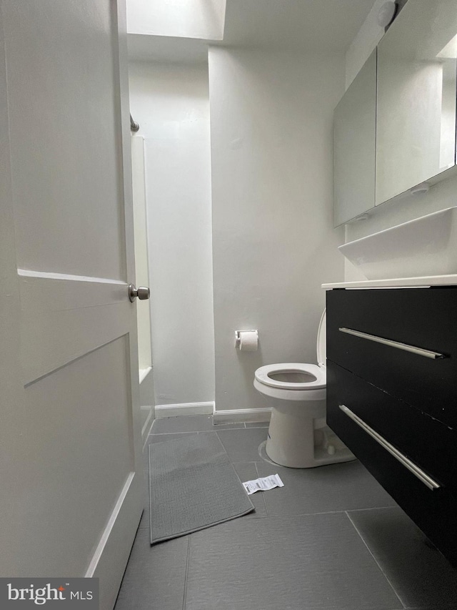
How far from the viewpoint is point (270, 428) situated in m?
1.46

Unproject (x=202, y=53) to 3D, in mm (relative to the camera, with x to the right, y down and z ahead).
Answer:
(-166, -1595, 1746)

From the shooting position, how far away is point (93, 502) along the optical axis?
25.3 inches

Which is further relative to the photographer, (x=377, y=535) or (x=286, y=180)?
(x=286, y=180)

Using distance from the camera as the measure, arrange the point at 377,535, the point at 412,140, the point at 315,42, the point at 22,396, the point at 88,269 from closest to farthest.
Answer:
the point at 22,396, the point at 88,269, the point at 377,535, the point at 412,140, the point at 315,42

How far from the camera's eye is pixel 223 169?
1.74 m

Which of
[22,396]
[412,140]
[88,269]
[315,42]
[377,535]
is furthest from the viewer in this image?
[315,42]

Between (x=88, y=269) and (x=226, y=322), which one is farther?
(x=226, y=322)

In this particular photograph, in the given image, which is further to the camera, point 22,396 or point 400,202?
point 400,202

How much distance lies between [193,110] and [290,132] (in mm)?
684

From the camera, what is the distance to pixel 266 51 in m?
1.68

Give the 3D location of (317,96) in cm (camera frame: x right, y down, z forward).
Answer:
(56, -132, 174)

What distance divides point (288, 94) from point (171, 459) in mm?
2255

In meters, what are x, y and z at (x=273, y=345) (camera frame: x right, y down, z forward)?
(0.30, 0.27, 1.83)

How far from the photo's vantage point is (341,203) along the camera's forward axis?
1.70m

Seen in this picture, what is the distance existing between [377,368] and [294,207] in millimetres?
1287

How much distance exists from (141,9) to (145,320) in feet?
6.09

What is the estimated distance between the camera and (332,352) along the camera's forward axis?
1108mm

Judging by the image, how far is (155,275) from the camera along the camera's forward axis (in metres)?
1.91

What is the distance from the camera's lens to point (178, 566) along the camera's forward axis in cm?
88

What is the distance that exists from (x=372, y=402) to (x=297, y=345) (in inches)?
39.4

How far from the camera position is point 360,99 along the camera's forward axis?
146 centimetres

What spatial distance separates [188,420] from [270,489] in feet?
2.69
